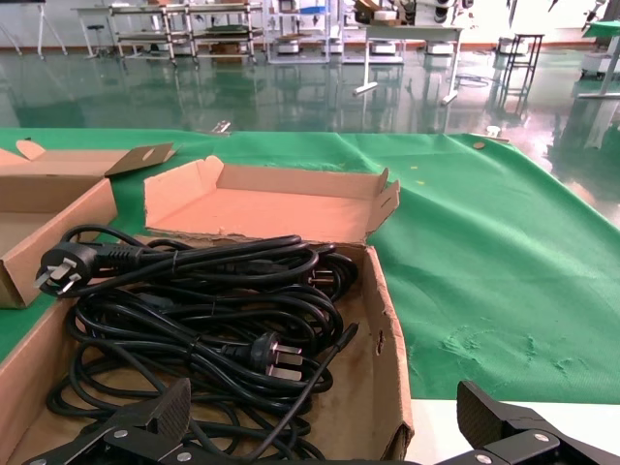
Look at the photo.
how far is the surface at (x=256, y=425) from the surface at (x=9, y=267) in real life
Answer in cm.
25.5 centimeters

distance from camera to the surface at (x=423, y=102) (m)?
3.239 meters

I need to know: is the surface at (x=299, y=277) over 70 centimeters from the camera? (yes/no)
no

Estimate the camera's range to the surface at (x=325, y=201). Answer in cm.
48.3 centimeters

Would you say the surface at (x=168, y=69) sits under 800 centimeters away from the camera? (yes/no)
yes

